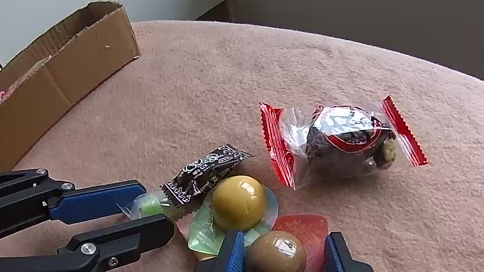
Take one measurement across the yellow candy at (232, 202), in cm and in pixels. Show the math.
Real size ~ 2.7 cm
Endpoints: (211, 202), (266, 202)
Size in the image = 266 - 211 = 55 px
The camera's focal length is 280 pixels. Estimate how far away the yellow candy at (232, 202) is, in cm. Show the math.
Depth = focal length * real size / size in the image = 280 * 2.7 / 55 = 13.7 cm
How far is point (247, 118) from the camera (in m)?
0.183
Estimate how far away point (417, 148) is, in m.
0.140
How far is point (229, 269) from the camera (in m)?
0.092
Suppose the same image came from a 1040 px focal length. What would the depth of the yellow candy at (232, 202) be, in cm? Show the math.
Depth = focal length * real size / size in the image = 1040 * 2.7 / 55 = 51.1 cm
